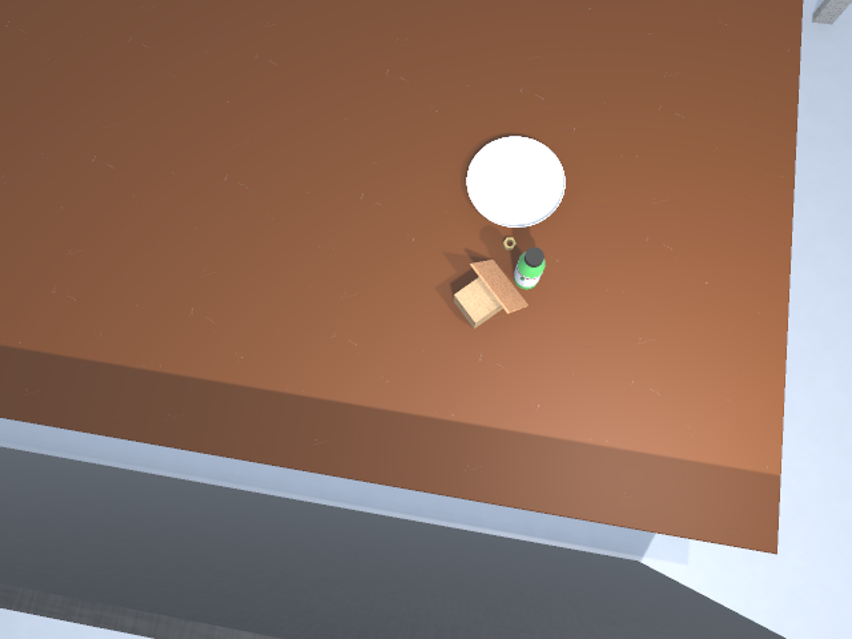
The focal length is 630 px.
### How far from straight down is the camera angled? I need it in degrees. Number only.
13

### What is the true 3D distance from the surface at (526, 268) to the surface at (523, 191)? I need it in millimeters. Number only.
199

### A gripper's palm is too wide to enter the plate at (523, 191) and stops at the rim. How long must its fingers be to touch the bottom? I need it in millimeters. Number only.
16

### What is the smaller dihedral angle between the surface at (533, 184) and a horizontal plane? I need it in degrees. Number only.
0

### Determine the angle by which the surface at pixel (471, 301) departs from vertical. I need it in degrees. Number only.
89

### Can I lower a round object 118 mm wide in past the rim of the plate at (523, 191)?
yes

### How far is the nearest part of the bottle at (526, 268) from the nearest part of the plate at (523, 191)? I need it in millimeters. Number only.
65

